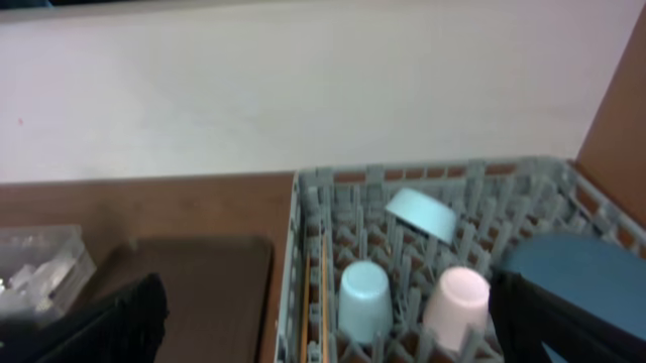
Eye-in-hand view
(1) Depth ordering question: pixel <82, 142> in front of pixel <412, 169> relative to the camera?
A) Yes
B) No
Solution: B) No
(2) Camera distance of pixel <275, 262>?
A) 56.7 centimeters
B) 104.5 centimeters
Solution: A) 56.7 centimeters
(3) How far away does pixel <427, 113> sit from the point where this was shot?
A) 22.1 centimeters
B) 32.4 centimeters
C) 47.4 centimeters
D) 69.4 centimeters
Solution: D) 69.4 centimeters
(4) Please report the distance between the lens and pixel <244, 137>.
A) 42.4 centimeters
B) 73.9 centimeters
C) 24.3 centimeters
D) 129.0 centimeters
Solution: B) 73.9 centimeters
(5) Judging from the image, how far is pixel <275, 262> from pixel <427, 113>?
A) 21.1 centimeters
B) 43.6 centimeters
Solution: B) 43.6 centimeters
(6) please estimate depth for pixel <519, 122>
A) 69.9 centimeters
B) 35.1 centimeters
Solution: A) 69.9 centimeters
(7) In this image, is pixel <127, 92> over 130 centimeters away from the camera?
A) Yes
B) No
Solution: B) No
